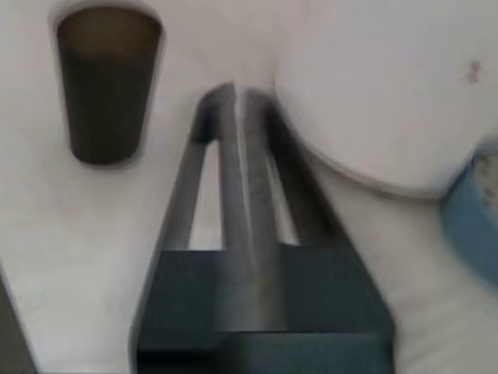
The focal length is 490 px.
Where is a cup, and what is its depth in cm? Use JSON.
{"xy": [108, 81], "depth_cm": 33.2}
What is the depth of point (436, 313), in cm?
34.1
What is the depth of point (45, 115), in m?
0.436
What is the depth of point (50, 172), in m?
0.388
